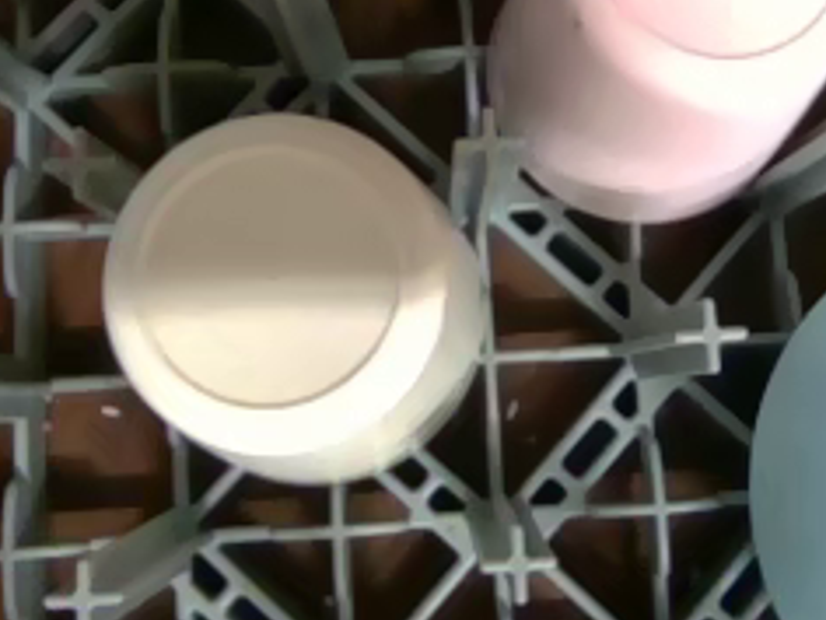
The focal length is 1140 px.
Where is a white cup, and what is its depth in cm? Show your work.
Pixel: (292, 292)
Edges: (178, 426), (407, 171)
Span in the image = sqrt((407 - 178)**2 + (426 - 171)**2) = 343 px
Physical span ~ 5.7 cm
Depth = focal length * physical span / span in the image = 1140 * 5.7 / 343 = 18.9 cm
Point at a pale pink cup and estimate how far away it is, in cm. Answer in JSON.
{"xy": [684, 12], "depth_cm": 20.1}
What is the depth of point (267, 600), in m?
0.269
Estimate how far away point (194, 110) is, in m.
0.290
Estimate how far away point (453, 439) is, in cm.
28.2
